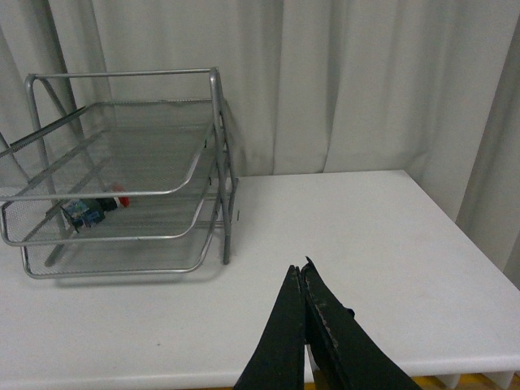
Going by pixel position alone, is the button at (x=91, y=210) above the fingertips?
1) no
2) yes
2)
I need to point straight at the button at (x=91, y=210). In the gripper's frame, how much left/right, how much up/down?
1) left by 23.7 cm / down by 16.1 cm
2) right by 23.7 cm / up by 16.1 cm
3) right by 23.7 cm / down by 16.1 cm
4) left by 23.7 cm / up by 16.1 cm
1)
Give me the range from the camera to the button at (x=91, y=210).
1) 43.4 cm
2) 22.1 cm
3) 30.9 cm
1)
